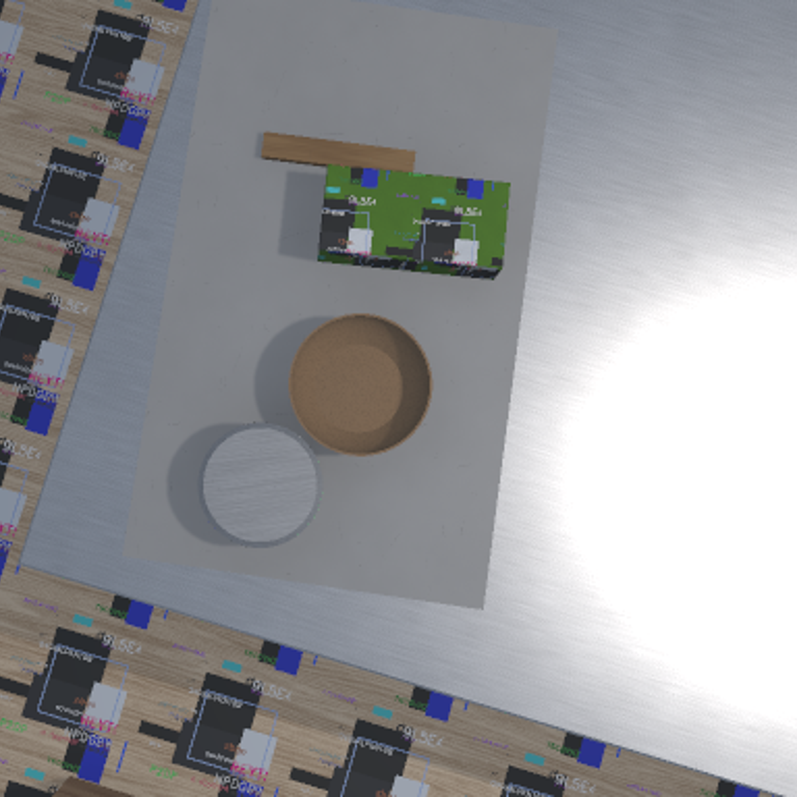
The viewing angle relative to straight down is 7°.
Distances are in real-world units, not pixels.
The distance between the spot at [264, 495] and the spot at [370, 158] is 0.25 meters.
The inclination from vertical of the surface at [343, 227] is 90°.
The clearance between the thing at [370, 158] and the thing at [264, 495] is 0.19 meters.
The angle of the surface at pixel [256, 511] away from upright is 90°.
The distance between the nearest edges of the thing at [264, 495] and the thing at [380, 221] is 0.12 meters.
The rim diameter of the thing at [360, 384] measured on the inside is 0.09 meters.
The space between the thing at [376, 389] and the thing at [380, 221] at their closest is 0.04 meters.
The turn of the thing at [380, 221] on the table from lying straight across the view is 6°.
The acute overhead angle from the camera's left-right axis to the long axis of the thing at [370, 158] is 7°.
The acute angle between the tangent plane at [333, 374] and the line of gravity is 90°.
